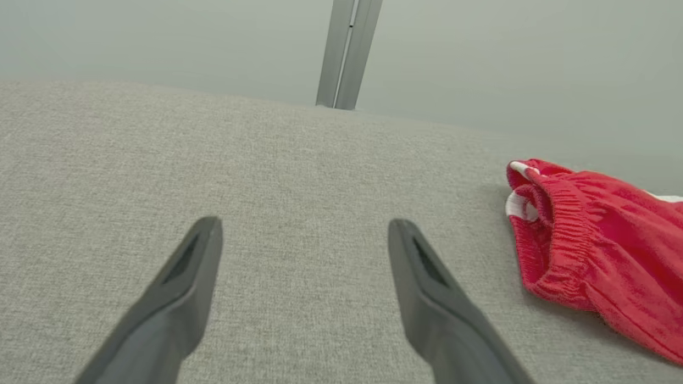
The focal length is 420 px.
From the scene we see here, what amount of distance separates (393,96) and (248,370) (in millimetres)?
645

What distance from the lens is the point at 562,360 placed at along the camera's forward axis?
0.22 m

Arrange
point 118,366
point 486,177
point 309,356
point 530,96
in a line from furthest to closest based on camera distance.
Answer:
point 530,96 → point 486,177 → point 309,356 → point 118,366

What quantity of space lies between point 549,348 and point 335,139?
22.1cm

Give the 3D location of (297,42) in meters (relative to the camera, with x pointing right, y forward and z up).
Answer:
(-0.072, 0.685, 0.247)

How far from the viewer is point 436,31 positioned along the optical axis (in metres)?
0.70

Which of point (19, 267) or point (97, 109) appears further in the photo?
point (97, 109)

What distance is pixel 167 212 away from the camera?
0.784ft

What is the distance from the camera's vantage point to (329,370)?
183mm

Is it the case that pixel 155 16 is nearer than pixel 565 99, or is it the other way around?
pixel 155 16

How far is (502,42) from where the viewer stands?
0.72m

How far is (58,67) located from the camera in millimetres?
657

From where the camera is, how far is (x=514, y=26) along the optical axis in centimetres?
70.7

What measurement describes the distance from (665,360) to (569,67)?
645 millimetres

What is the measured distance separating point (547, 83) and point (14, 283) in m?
0.82

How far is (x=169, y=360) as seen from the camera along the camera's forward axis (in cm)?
6.9

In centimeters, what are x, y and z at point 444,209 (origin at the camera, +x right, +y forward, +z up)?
(7.2, 30.1, -1.3)
